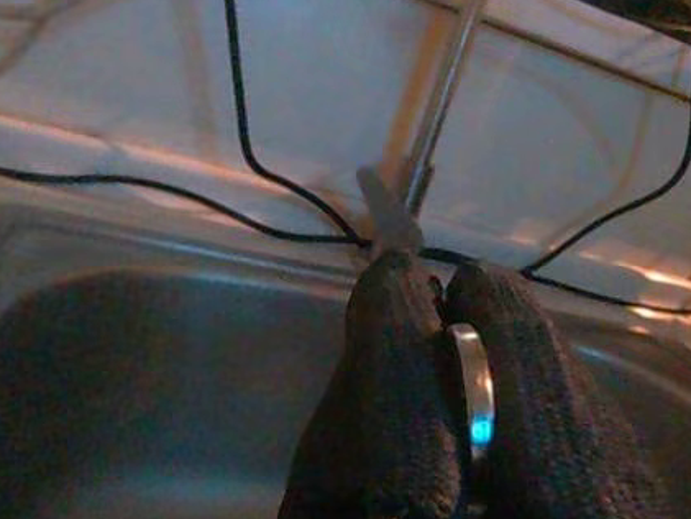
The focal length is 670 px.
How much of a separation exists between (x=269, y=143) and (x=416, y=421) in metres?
0.447

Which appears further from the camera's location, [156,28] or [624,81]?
[624,81]

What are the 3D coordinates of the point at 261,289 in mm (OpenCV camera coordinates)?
(-55, 20, 444)

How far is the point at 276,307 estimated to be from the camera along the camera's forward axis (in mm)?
450

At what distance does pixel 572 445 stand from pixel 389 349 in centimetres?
2.1

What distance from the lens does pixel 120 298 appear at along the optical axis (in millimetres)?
400

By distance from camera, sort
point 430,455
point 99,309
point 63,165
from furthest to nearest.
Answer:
point 63,165 > point 99,309 > point 430,455

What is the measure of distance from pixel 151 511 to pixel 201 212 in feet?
0.680

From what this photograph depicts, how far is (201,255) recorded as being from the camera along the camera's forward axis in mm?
444

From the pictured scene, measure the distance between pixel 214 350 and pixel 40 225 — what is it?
0.427 feet

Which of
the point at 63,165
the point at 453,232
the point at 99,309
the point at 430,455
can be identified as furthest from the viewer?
the point at 453,232

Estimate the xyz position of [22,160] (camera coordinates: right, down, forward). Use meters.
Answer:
(-0.218, -0.067, 0.460)

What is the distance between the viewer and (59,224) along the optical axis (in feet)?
1.371

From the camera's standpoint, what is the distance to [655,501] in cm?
6.0

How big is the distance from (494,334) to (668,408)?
48.4 cm

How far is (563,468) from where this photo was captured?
6.0cm

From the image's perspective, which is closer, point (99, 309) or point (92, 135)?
point (99, 309)

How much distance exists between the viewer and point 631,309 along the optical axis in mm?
619

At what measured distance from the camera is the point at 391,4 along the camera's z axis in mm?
479

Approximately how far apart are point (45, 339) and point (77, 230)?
8.8cm

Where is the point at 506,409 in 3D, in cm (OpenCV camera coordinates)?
(1.6, 1.5, 6.7)

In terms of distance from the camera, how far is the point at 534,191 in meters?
0.574

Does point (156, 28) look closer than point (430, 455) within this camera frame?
No
